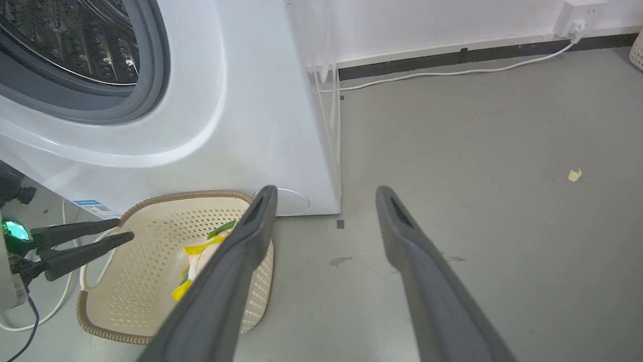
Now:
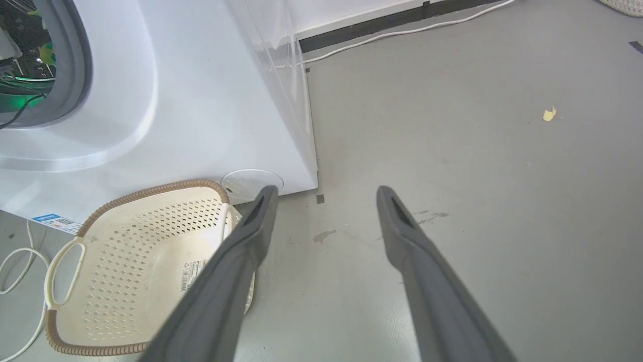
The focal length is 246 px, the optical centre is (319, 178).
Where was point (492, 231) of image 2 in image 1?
[506, 282]
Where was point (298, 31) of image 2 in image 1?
[339, 61]
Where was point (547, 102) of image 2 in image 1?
[574, 162]
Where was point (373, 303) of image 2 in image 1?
[379, 335]
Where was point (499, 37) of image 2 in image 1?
[532, 91]
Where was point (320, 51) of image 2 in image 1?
[356, 81]
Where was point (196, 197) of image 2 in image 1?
[227, 206]
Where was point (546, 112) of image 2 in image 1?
[572, 173]
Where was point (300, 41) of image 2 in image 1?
[339, 70]
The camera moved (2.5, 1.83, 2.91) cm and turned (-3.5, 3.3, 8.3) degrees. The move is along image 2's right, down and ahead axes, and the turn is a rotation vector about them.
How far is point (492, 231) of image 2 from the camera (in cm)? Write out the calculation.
Same point in image 1: (506, 282)
Lens distortion: small
With the camera's turn undone = (506, 282) rotated by (3.5, -3.3, -8.3) degrees = (492, 236)
Parallax in y = 236 - 231 = 5 px, too small to triangulate
Depth ≈ 41.2 cm
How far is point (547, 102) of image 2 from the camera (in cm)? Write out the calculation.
Same point in image 1: (574, 162)
Lens distortion: too large to triangulate
Depth ≈ 50.7 cm
